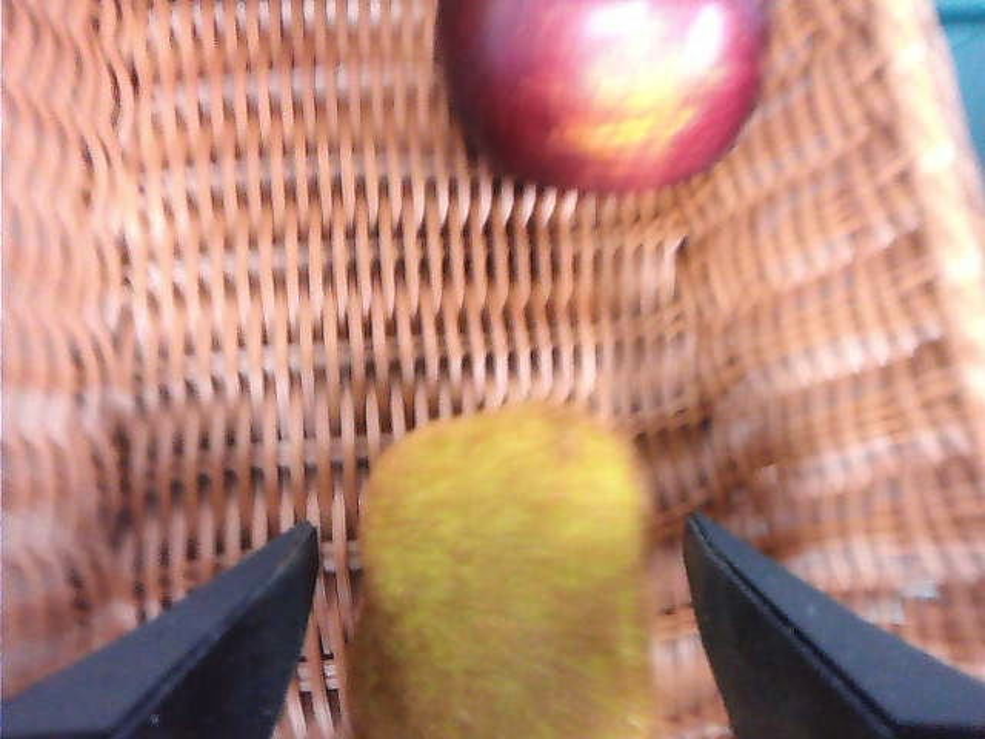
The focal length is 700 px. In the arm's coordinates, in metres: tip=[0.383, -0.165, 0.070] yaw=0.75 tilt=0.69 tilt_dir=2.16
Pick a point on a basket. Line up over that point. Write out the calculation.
Basket: pixel (268, 270)
Where the gripper would land: (509, 538)
Error right in the image ≈ -0.052 m
Error up in the image ≈ 0.063 m
Image right, in the arm's axes = (cos(yaw), sin(yaw)) = (cos(0.75), sin(0.75)) = (0.732, 0.682)
Image up, in the arm's axes = (-sin(yaw), cos(yaw)) = (-0.682, 0.732)
Move = error right · image right + error up · image up = -0.052 · (0.732, 0.682) + 0.063 · (-0.682, 0.732) = (-0.081, 0.011) m
Target = tip + move = (0.383, -0.165) + (-0.081, 0.011) = (0.302, -0.154) m
Distance to move = √((-0.081)² + 0.011²) = 0.082 m
Lined up already (within 0.02 m)? 0.082 ≥ 0.02, so no
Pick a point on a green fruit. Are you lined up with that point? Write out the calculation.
Green fruit: pixel (500, 630)
Where the gripper would land: (509, 538)
Error right in the image ≈ -0.004 m
Error up in the image ≈ -0.014 m
Image right, in the arm's axes = (cos(yaw), sin(yaw)) = (cos(0.75), sin(0.75)) = (0.732, 0.682)
Image up, in the arm's axes = (-sin(yaw), cos(yaw)) = (-0.682, 0.732)
Move = error right · image right + error up · image up = -0.004 · (0.732, 0.682) + (-0.014) · (-0.682, 0.732) = (0.007, -0.013) m
Target = tip + move = (0.383, -0.165) + (0.007, -0.013) = (0.390, -0.178) m
Distance to move = √(0.007² + (-0.013)²) = 0.015 m
Lined up (within 0.02 m)? 0.015 < 0.02, so yes
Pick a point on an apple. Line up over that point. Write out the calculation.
Apple: pixel (579, 93)
Where the gripper would land: (509, 538)
Error right in the image ≈ 0.010 m
Error up in the image ≈ 0.078 m
Image right, in the arm's axes = (cos(yaw), sin(yaw)) = (cos(0.75), sin(0.75)) = (0.732, 0.682)
Image up, in the arm's axes = (-sin(yaw), cos(yaw)) = (-0.682, 0.732)
Move = error right · image right + error up · image up = 0.010 · (0.732, 0.682) + 0.078 · (-0.682, 0.732) = (-0.046, 0.064) m
Target = tip + move = (0.383, -0.165) + (-0.046, 0.064) = (0.337, -0.101) m
Distance to move = √((-0.046)² + 0.064²) = 0.079 m
Lined up already (within 0.02 m)? 0.079 ≥ 0.02, so no
